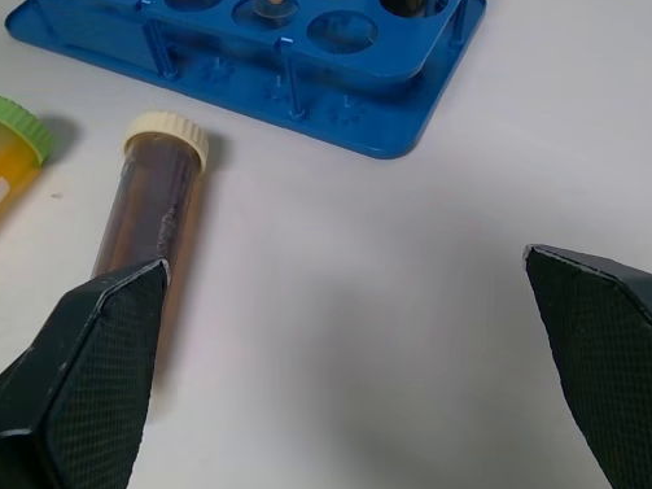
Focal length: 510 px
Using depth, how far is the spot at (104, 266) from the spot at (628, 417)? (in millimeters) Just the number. 163
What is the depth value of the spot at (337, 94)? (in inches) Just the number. 9.4
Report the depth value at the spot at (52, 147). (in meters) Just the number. 0.239
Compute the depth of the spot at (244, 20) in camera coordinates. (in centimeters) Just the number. 22.5
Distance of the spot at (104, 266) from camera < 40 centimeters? Yes
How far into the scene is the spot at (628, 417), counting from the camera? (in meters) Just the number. 0.073
